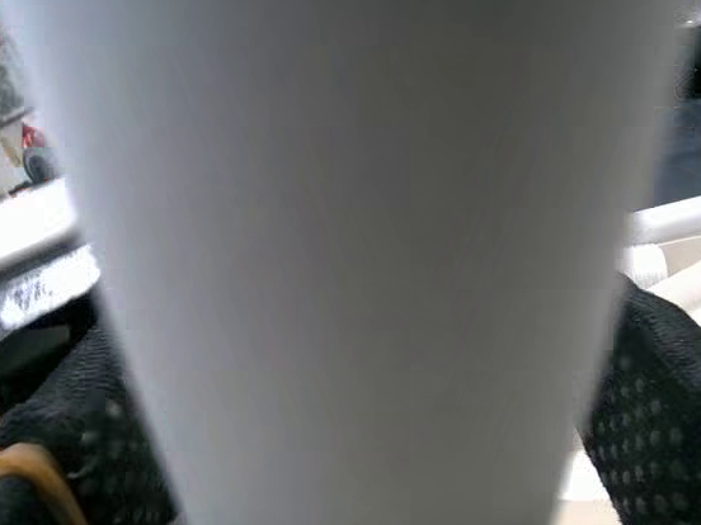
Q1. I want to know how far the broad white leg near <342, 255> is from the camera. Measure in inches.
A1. 2.0 inches.

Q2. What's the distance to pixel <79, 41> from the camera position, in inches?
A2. 2.4 inches.

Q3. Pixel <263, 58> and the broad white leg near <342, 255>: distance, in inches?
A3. 0.9 inches.

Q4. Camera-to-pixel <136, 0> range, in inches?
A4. 2.2 inches.

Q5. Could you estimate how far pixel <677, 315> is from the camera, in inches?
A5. 2.7 inches.

